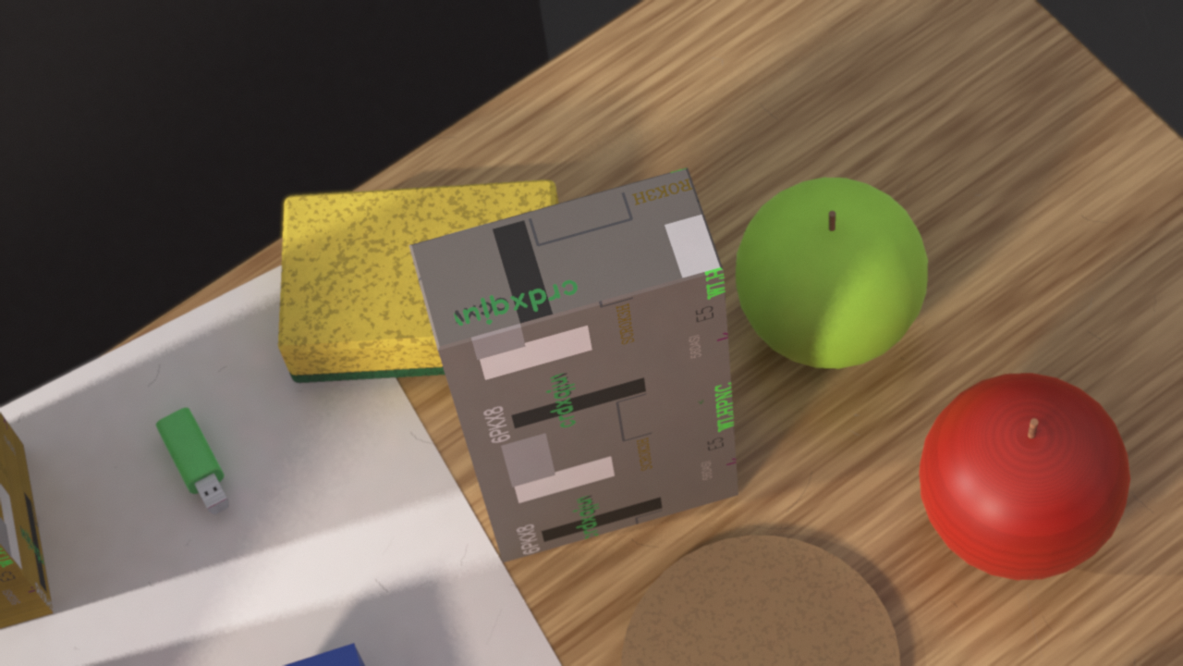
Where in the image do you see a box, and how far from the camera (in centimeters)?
[587, 361], 72.6 centimeters

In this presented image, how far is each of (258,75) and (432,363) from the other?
59.2 centimetres

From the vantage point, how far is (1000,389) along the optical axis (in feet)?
2.598

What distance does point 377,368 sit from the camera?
2.863ft

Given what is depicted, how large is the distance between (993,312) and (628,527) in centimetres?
16.0

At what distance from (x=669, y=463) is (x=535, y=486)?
4.8 centimetres

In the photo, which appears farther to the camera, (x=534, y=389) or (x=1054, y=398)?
(x=1054, y=398)

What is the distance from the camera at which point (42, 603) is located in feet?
2.745

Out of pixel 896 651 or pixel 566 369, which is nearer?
pixel 566 369

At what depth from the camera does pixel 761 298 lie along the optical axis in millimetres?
831

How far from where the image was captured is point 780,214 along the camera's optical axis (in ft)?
2.730

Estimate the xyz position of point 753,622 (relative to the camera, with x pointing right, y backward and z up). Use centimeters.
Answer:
(5.7, -82.0, -10.1)

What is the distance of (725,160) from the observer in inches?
35.98

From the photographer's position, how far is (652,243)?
705 mm

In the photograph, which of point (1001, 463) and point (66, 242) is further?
point (66, 242)

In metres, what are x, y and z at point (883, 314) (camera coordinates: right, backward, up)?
(0.103, -0.823, 0.007)

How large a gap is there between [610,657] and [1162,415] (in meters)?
0.219

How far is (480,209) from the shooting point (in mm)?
879
